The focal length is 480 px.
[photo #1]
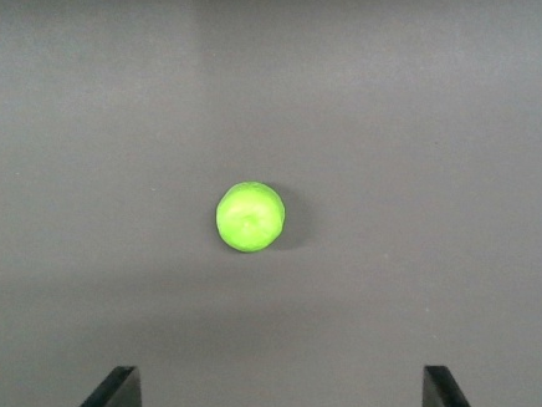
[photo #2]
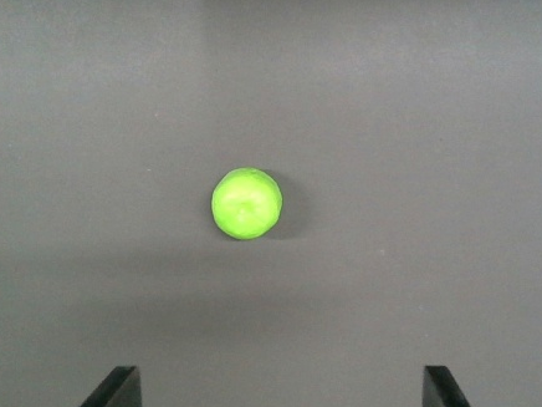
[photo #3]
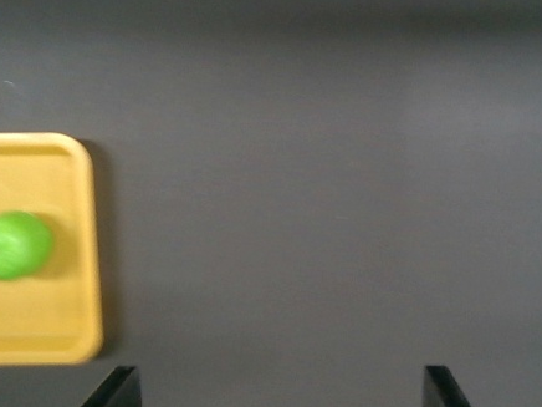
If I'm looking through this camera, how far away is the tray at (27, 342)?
590 mm
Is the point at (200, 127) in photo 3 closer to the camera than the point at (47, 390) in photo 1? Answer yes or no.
yes
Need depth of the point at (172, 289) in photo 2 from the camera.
600 mm
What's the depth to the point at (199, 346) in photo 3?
587 mm
